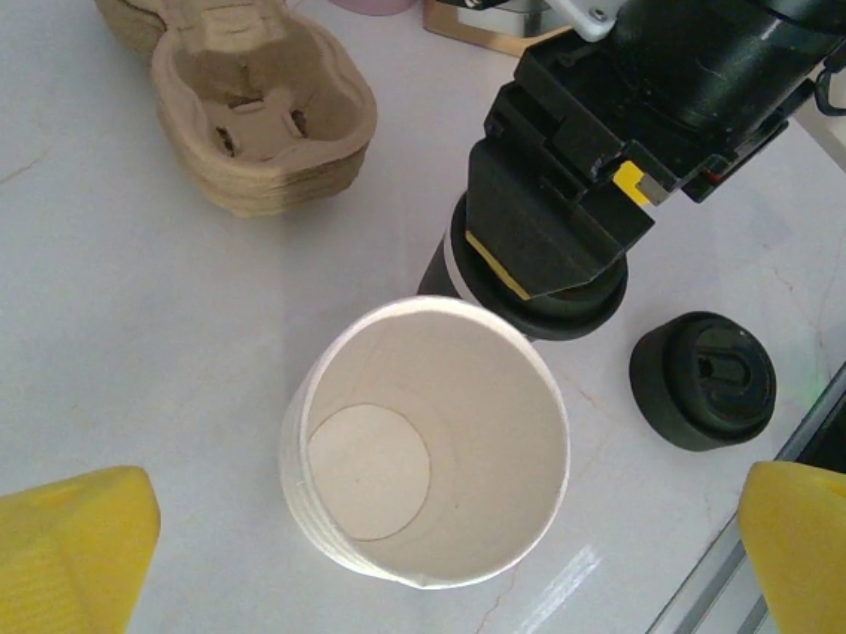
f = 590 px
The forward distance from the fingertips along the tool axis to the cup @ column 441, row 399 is 13.7 centimetres.
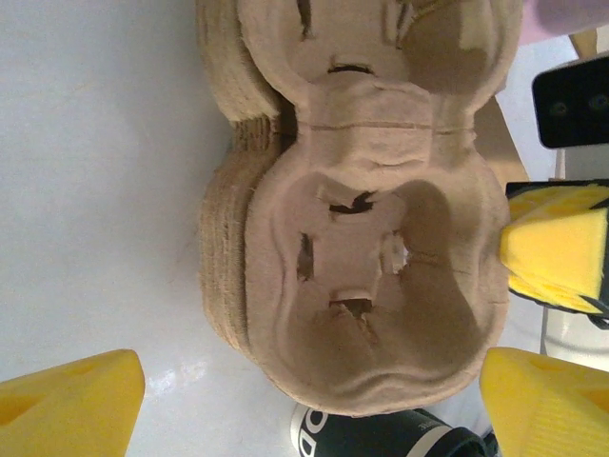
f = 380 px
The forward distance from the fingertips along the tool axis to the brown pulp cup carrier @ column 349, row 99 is 5.8 centimetres.
